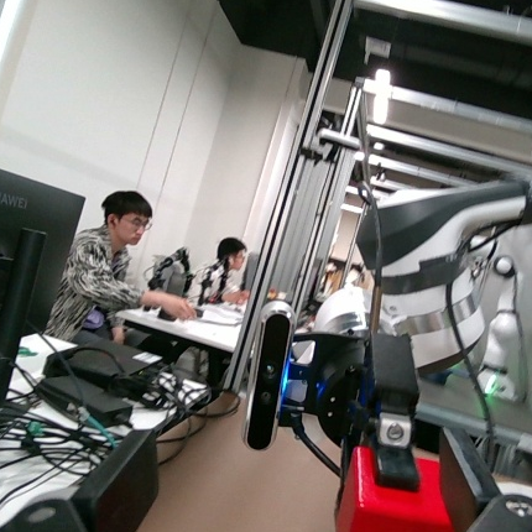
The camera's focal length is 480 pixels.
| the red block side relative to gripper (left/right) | right |
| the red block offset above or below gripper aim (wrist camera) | 0.061 m down |
